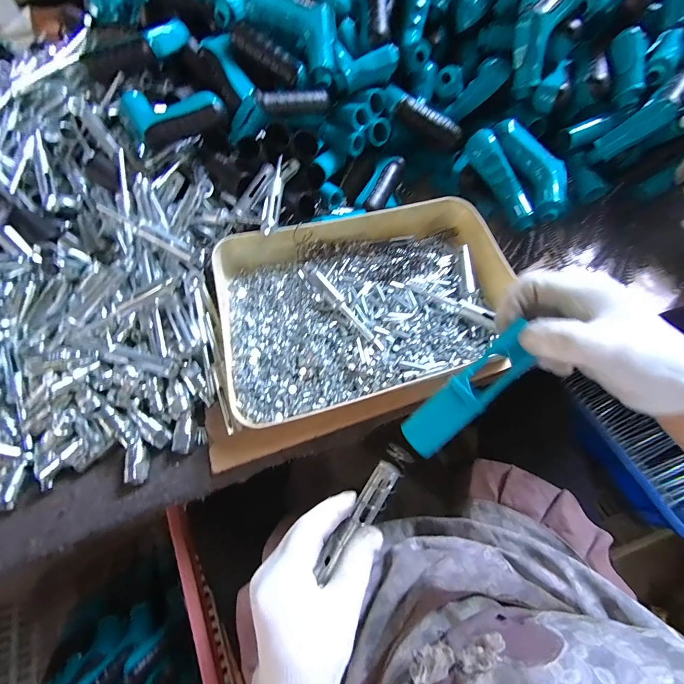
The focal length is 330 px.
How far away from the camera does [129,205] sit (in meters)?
0.409

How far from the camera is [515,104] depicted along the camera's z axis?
1.511 feet

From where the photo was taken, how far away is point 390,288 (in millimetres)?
389

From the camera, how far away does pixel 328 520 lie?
0.243 metres

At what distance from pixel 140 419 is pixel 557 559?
0.503 m

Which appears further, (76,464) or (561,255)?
(561,255)

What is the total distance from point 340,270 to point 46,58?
0.565 meters

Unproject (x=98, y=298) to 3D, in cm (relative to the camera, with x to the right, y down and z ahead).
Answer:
(-27.4, -4.9, 37.0)

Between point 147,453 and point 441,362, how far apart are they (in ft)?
1.054

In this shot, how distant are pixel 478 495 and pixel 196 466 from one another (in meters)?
0.383

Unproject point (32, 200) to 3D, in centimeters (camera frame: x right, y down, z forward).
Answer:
(-42.3, -19.3, 45.1)

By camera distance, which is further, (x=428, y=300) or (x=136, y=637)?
(x=136, y=637)

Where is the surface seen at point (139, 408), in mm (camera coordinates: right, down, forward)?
(-219, 71, 355)

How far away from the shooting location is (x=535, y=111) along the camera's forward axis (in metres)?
0.450

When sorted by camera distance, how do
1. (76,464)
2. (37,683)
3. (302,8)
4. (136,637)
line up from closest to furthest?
(76,464) → (302,8) → (136,637) → (37,683)

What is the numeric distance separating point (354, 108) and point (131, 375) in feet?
1.391

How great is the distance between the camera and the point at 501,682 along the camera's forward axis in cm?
20.1

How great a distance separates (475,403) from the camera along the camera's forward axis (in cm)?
23.4

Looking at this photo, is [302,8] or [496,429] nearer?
[302,8]

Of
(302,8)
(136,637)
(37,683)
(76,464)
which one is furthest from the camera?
(37,683)

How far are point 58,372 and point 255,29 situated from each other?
0.475 meters

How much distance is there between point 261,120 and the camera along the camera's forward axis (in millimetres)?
409

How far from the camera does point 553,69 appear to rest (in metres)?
0.457
